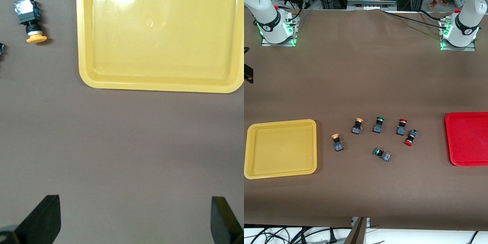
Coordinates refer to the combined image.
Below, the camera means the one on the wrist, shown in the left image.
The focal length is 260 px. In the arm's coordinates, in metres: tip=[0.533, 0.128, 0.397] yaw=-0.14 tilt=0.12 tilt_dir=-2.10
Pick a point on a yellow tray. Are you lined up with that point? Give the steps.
Yellow tray: pixel (165, 84)
Where the gripper would land: (156, 94)
Error right in the picture ≈ 0.019 m
Error up in the picture ≈ 0.025 m
Picture right, in the arm's axes = (cos(yaw), sin(yaw)) = (cos(-0.14), sin(-0.14)) = (0.990, -0.140)
Picture up, in the arm's axes = (-sin(yaw), cos(yaw)) = (0.140, 0.990)
Move = error right · picture right + error up · picture up = 0.019 · (0.990, -0.140) + 0.025 · (0.140, 0.990) = (0.022, 0.022) m
Goal = tip + move = (0.533, 0.128) + (0.022, 0.022) = (0.555, 0.150) m
Distance to move = √(0.022² + 0.022²) = 0.031 m
Lined up (within 0.02 m)? 0.031 ≥ 0.02, so no
